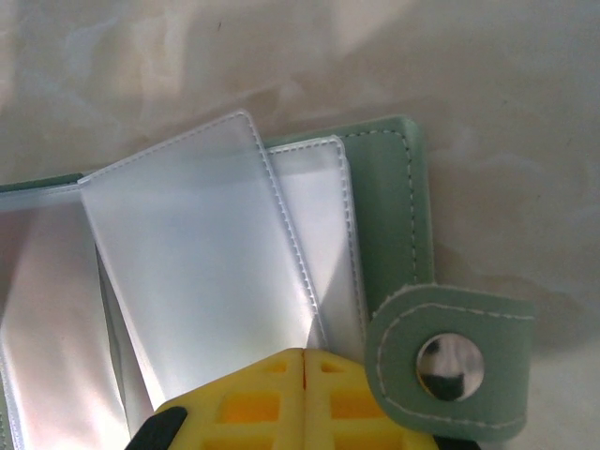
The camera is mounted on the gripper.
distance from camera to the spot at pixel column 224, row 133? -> 9.2 centimetres
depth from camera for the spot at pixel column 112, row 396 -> 11.1 centimetres
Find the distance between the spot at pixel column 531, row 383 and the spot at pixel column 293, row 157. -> 7.3 centimetres
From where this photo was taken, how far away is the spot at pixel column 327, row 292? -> 8.8 centimetres
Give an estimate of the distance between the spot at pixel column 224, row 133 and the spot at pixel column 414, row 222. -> 5.1 centimetres
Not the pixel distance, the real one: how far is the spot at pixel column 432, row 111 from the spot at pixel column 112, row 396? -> 11.9 centimetres
